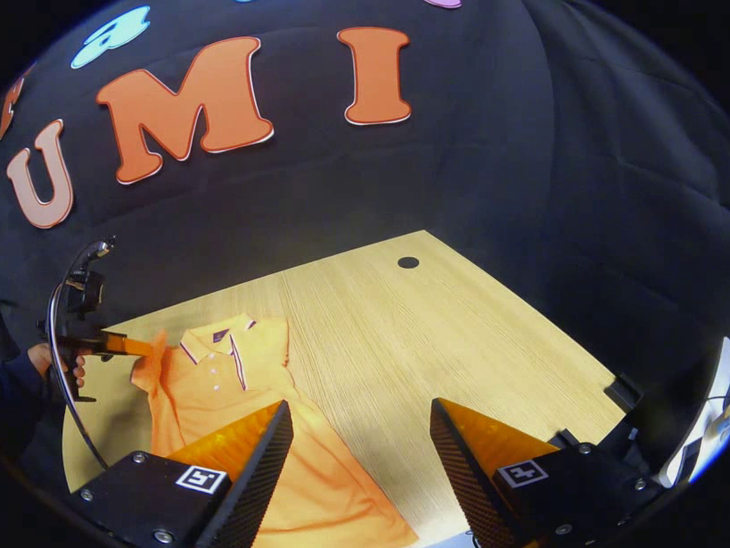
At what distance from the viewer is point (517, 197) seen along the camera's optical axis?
2.412ft

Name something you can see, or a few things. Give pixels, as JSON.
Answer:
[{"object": "shirt", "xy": [279, 474]}]

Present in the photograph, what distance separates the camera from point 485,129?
58.9 centimetres

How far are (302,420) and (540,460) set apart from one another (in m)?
0.35

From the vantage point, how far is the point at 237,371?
0.42 meters

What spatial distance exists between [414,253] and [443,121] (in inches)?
14.83

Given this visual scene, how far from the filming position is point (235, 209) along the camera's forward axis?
1.803ft

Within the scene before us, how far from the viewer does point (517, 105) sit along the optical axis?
0.54 metres

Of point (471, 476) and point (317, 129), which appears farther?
point (317, 129)

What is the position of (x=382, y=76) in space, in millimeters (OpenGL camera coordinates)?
(42, 454, -449)

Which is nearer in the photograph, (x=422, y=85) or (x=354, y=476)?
(x=354, y=476)

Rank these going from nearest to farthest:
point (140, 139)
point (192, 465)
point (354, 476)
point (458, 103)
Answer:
point (192, 465) < point (354, 476) < point (140, 139) < point (458, 103)

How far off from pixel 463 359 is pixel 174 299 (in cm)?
68.6

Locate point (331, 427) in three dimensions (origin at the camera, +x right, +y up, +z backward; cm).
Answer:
(-4.3, -23.0, -32.9)

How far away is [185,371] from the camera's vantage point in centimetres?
42.0

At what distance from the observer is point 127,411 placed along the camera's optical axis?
32.7 cm

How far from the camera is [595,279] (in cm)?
63.4

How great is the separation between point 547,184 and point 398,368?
28.13 inches
